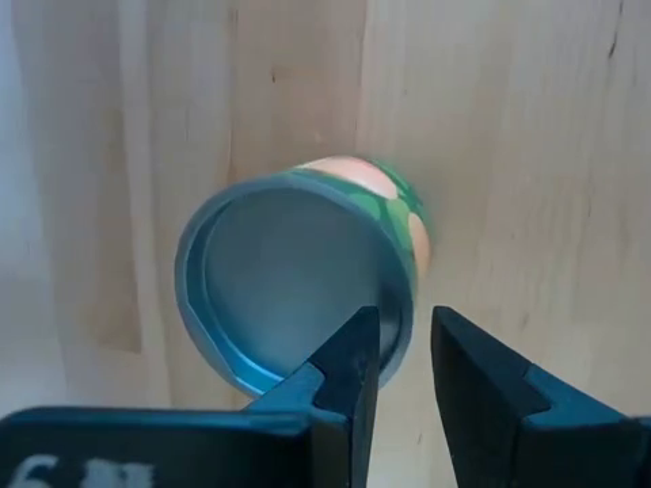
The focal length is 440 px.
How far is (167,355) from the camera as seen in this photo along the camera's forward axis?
0.698ft

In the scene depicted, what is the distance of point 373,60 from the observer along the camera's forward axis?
146 millimetres

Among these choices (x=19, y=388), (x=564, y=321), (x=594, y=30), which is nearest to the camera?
(x=594, y=30)

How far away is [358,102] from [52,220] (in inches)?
5.99

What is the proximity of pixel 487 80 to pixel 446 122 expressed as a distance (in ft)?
0.059

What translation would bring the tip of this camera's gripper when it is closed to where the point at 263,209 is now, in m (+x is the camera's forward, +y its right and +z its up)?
(0.014, -0.036, 0.030)

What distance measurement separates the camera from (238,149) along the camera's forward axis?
0.171 m

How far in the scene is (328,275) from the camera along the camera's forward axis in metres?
0.124

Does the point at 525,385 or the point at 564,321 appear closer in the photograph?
the point at 525,385

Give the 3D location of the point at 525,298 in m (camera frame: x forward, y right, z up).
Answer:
(0.152, 0.072, -0.020)

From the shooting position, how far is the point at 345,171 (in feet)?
0.424

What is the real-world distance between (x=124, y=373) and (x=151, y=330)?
3.4cm

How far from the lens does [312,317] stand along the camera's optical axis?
0.130 metres

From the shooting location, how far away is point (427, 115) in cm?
14.6

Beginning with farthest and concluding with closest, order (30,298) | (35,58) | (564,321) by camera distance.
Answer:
(30,298) > (35,58) > (564,321)

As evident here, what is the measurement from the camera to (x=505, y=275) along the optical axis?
0.153 metres

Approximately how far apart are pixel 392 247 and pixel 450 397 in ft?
0.135

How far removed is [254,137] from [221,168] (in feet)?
0.063

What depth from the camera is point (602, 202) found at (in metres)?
0.136

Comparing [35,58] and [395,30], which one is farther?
[35,58]

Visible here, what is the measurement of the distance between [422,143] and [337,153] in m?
0.031

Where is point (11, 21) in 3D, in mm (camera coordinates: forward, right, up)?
(186, -125, 89)

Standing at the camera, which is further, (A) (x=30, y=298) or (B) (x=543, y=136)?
(A) (x=30, y=298)

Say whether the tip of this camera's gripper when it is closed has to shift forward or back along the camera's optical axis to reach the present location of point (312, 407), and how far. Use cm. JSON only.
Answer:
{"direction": "back", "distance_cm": 4.9}

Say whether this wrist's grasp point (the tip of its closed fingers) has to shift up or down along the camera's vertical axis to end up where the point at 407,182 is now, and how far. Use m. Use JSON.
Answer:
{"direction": "up", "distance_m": 0.042}

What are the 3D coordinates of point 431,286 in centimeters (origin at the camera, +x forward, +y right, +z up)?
(16.2, 4.0, -1.6)

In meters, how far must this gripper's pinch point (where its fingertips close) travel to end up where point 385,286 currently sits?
0.013
